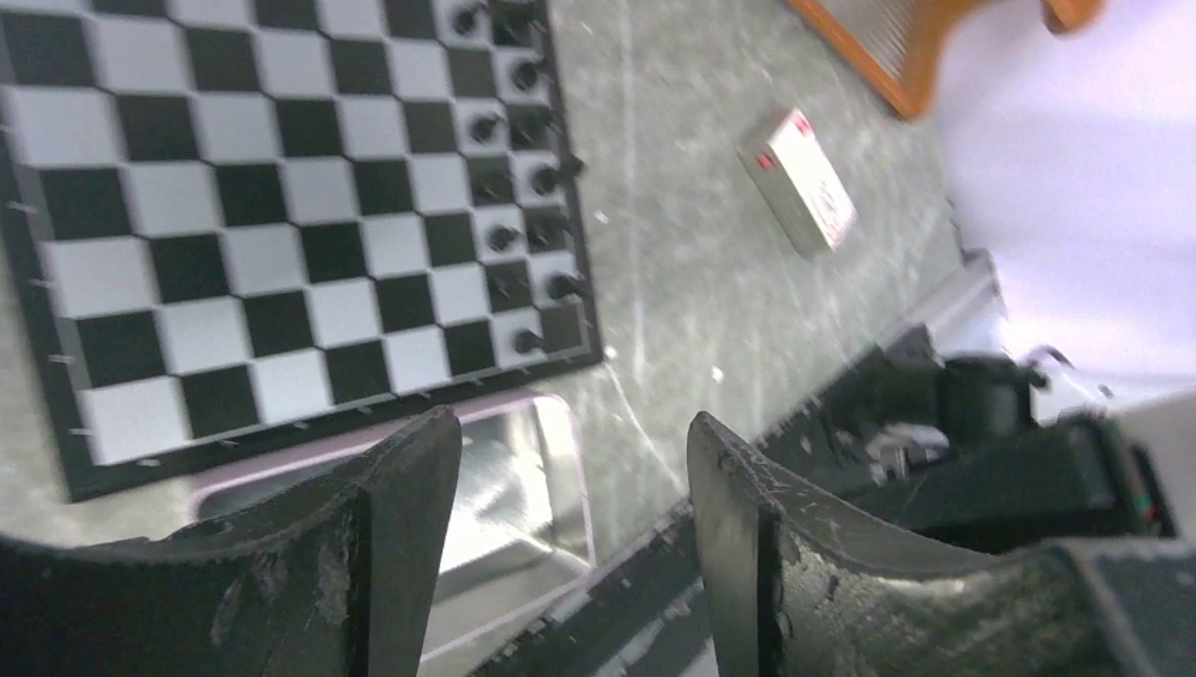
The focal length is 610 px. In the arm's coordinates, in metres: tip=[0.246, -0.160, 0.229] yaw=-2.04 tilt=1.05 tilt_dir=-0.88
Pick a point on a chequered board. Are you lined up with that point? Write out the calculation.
Chequered board: pixel (275, 295)
Where the gripper would land if it went straight down: (358, 384)
Offset right in the image ≈ -0.041 m
Offset up in the image ≈ 0.044 m
Image right, in the arm's axes = (cos(yaw), sin(yaw)) = (cos(-2.04), sin(-2.04)) = (-0.452, -0.892)
Image up, in the arm's axes = (-sin(yaw), cos(yaw)) = (0.892, -0.452)
Move = offset right × image right + offset up × image up = -0.041 × (-0.452, -0.892) + 0.044 × (0.892, -0.452) = (0.058, 0.017) m
Target = tip + move = (0.246, -0.160) + (0.058, 0.017) = (0.304, -0.143) m
Distance to move = √(0.058² + 0.017²) = 0.060 m
Lined up (within 0.02 m)? 0.060 ≥ 0.02, so no
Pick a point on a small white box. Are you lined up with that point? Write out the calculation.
Small white box: pixel (783, 155)
Where the gripper would land if it went straight down: (358, 384)
Offset right in the image ≈ 0.315 m
Offset up in the image ≈ 0.181 m
Image right, in the arm's axes = (cos(yaw), sin(yaw)) = (cos(-2.04), sin(-2.04)) = (-0.452, -0.892)
Image up, in the arm's axes = (-sin(yaw), cos(yaw)) = (0.892, -0.452)
Move = offset right × image right + offset up × image up = 0.315 × (-0.452, -0.892) + 0.181 × (0.892, -0.452) = (0.019, -0.363) m
Target = tip + move = (0.246, -0.160) + (0.019, -0.363) = (0.265, -0.523) m
Distance to move = √(0.019² + (-0.363)²) = 0.363 m
Lined up (within 0.02 m)? 0.363 ≥ 0.02, so no
